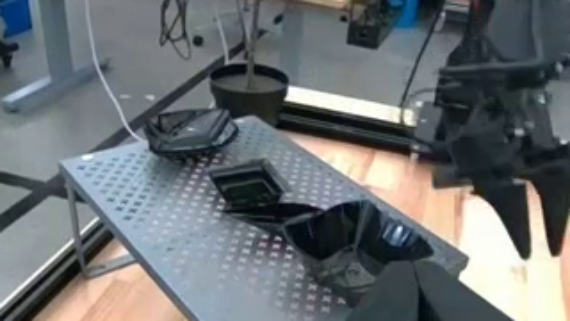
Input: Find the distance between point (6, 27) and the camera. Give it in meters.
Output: About 3.34 m
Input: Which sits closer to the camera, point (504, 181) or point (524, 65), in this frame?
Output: Point (524, 65)
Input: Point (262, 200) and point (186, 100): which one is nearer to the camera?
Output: Point (262, 200)
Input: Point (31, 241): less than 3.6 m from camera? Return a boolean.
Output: True
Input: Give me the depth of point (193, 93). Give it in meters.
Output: About 3.15 m
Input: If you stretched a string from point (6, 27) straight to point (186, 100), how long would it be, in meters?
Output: About 1.09 m
